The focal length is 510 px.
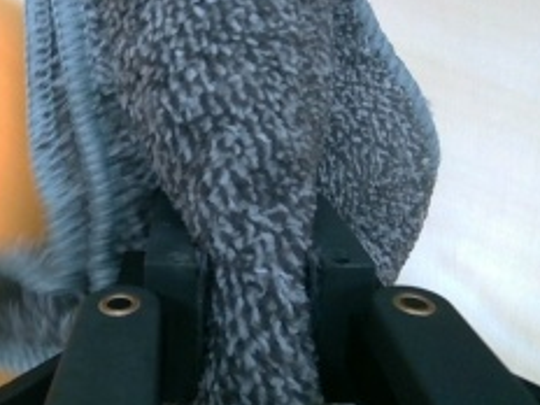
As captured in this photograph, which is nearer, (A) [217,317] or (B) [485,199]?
(A) [217,317]

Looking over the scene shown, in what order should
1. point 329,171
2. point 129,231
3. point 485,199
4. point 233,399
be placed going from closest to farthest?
point 233,399
point 129,231
point 329,171
point 485,199

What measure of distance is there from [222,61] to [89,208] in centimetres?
3.9

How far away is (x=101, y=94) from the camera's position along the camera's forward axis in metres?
0.090

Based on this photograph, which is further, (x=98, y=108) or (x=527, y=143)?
(x=527, y=143)

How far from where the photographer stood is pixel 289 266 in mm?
77

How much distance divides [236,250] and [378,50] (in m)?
0.072

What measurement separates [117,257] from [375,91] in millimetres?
71

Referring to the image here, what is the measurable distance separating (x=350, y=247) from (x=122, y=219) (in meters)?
0.041

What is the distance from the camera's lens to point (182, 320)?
74 mm

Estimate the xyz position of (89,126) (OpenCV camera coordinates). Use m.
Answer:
(-0.034, -0.014, 0.091)

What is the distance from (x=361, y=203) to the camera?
12.4 centimetres

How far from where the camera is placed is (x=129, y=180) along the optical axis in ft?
0.301

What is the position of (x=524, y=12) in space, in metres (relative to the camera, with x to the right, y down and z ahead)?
(0.129, -0.098, 0.279)

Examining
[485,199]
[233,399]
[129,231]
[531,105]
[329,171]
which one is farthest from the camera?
[531,105]

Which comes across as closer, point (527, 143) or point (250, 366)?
point (250, 366)

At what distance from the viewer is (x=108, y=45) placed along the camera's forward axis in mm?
88

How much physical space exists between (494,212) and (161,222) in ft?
0.589

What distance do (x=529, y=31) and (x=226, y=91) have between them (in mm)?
247

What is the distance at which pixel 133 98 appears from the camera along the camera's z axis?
0.085 meters

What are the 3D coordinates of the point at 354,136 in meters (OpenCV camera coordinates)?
(0.019, -0.015, 0.121)

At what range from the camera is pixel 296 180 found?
0.266 ft

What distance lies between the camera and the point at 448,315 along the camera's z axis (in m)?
0.072
